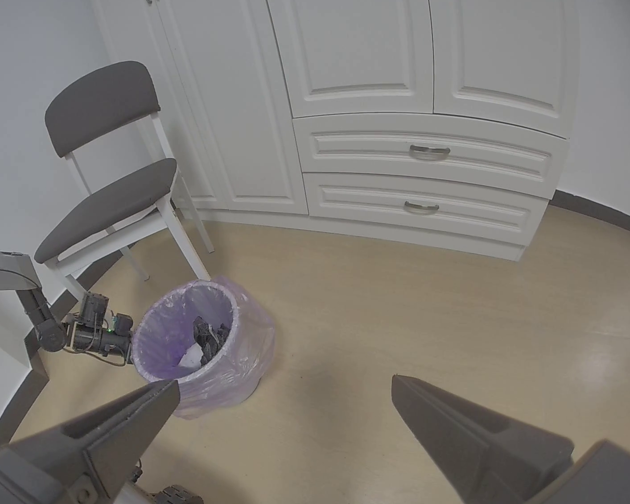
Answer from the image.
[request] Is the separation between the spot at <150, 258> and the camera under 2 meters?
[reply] yes
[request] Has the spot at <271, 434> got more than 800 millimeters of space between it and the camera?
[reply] no
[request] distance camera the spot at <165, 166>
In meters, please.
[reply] around 0.530 meters
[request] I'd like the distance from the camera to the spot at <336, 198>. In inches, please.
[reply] around 32.1 inches
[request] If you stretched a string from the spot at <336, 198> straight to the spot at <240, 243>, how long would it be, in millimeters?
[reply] around 451 millimeters
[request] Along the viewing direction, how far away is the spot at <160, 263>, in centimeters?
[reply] around 92.5 centimeters
